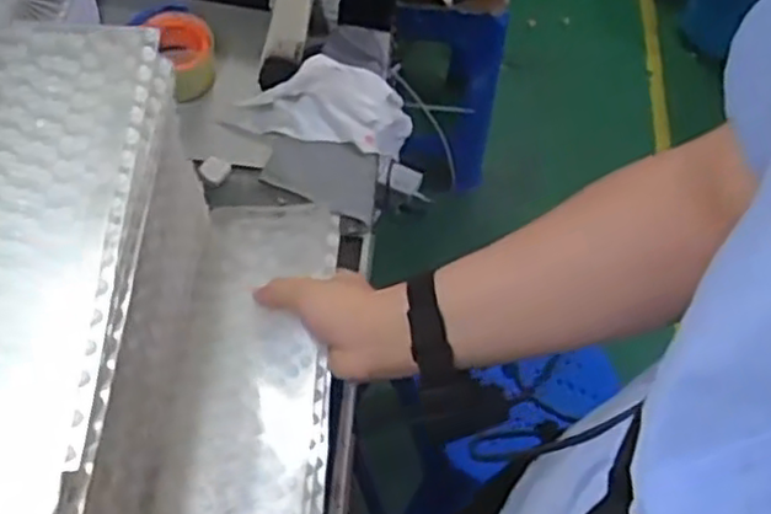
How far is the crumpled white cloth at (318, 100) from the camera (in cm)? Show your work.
Endpoints: (238, 102), (410, 134)
Actual size ~ 18.2 cm
Size in the image = sqrt((410 - 238)**2 + (134 - 102)**2) = 175 px
Focal length ~ 830 px
Depth = focal length * actual size / size in the image = 830 * 18.2 / 175 = 86.3 cm
